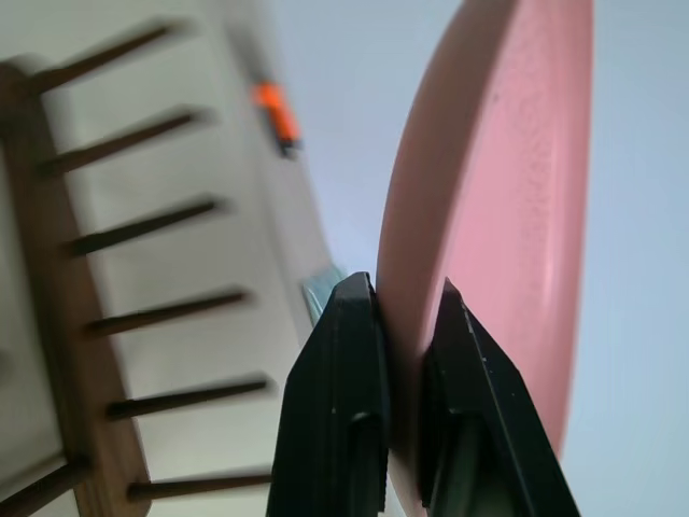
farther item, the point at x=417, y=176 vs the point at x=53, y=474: the point at x=53, y=474
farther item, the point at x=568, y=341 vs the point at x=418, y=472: the point at x=568, y=341
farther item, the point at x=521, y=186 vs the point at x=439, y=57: the point at x=521, y=186
